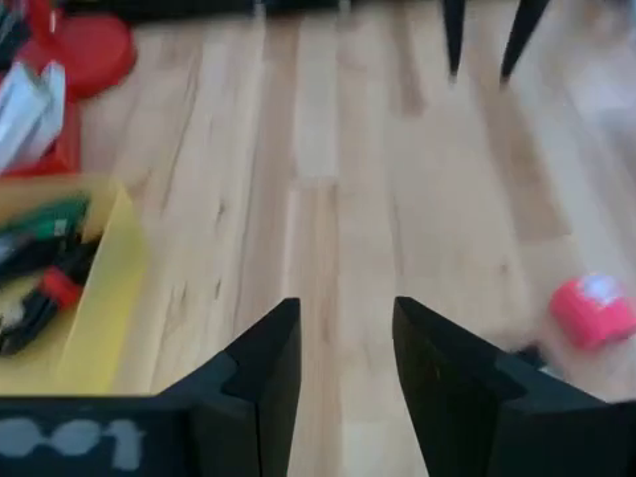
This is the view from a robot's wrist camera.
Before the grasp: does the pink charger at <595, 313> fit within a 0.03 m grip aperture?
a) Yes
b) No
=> b
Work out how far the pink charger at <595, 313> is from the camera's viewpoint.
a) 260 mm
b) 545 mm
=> a
